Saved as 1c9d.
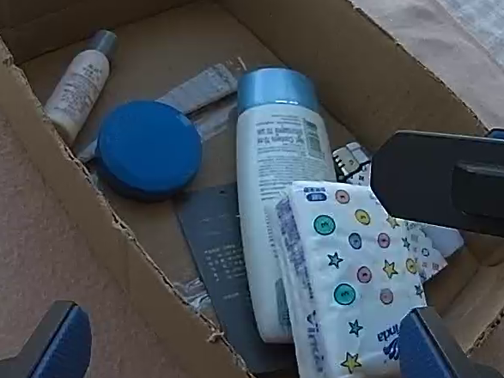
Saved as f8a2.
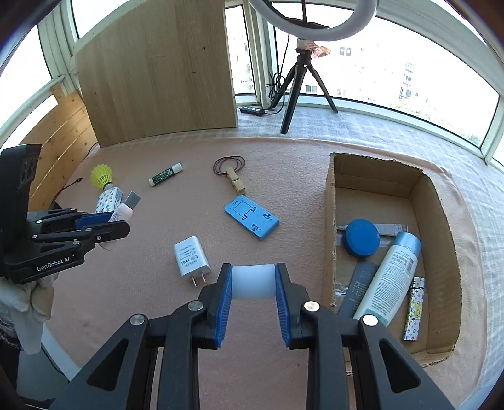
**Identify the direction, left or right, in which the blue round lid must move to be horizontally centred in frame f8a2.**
left

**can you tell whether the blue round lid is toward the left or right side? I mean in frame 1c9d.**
left

